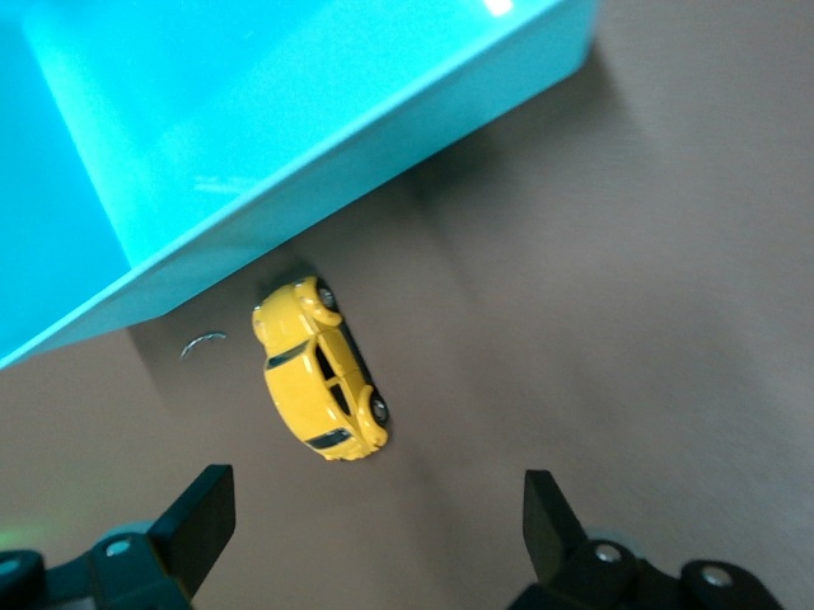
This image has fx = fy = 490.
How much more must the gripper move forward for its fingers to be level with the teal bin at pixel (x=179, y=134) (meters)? 0.155 m
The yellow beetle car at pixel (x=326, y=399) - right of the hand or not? no
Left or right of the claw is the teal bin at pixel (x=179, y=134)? left
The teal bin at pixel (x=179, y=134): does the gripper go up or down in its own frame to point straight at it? up
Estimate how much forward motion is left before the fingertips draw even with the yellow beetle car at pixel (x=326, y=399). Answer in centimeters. 9.2 cm
